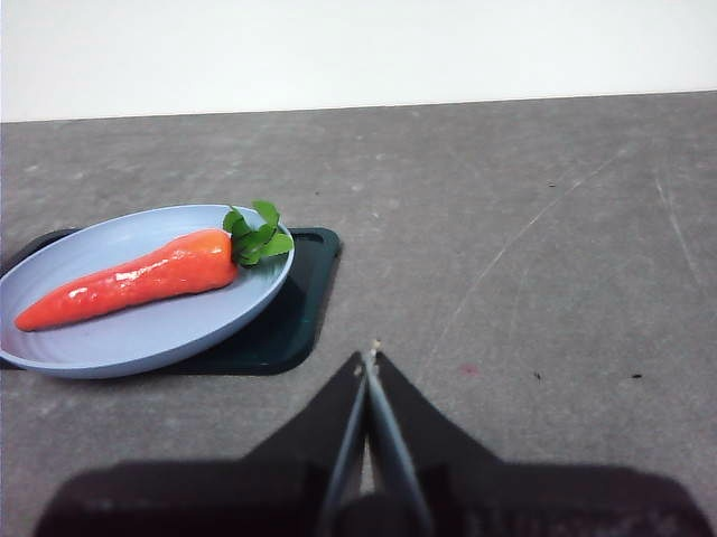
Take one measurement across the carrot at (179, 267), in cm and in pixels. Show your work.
Actual size ≈ 15.5 cm
Edges: (54, 326), (277, 223)
Size in pixels = √((277 - 54)² + (326 - 223)²) = 246 px
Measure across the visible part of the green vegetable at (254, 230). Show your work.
Actual size ≈ 3.6 cm
Edges: (231, 240), (278, 221)
Size in pixels = √((278 - 231)² + (240 - 221)²) = 51 px
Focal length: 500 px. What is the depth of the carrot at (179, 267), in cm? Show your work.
Distance = focal length × actual size / size in pixels = 500 × 15.5 / 246 = 31.5 cm
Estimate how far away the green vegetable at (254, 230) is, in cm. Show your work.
Distance = focal length × actual size / size in pixels = 500 × 3.6 / 51 = 35.3 cm
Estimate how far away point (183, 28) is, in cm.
68.0
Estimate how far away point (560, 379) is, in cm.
27.5
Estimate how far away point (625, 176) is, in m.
0.48
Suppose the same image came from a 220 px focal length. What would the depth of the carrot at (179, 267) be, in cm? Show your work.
Distance = focal length × actual size / size in pixels = 220 × 15.5 / 246 = 13.9 cm
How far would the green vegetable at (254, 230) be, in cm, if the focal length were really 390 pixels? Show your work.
Distance = focal length × actual size / size in pixels = 390 × 3.6 / 51 = 27.5 cm
